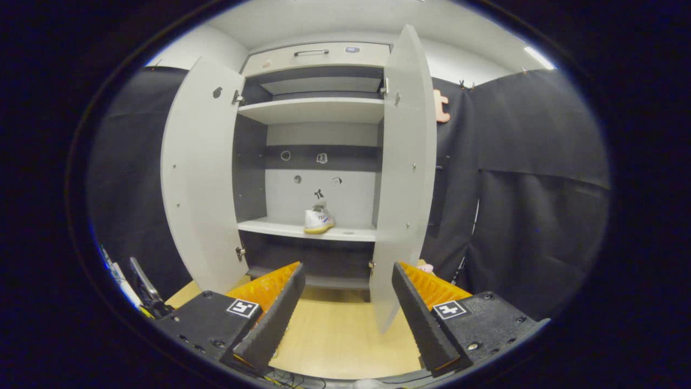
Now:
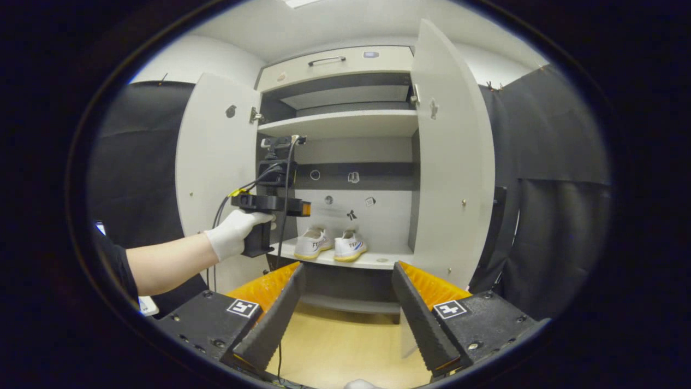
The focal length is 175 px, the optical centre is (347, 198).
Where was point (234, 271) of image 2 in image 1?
[208, 247]
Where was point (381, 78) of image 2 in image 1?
[357, 71]
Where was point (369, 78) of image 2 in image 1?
[346, 70]
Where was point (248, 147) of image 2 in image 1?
[227, 127]
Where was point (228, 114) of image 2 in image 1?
[215, 95]
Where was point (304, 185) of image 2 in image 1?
[275, 165]
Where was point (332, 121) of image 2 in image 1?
[308, 105]
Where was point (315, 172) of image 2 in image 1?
[285, 153]
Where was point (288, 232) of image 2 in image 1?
[258, 208]
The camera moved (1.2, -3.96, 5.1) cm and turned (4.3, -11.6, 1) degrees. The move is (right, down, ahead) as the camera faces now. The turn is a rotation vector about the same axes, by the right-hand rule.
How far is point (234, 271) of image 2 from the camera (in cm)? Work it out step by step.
Same point in image 1: (208, 247)
Lens distortion: too large to triangulate
Depth ≈ 37.1 cm
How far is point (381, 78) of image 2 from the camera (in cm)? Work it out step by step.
Same point in image 1: (357, 71)
Lens distortion: too large to triangulate
Depth ≈ 40.2 cm
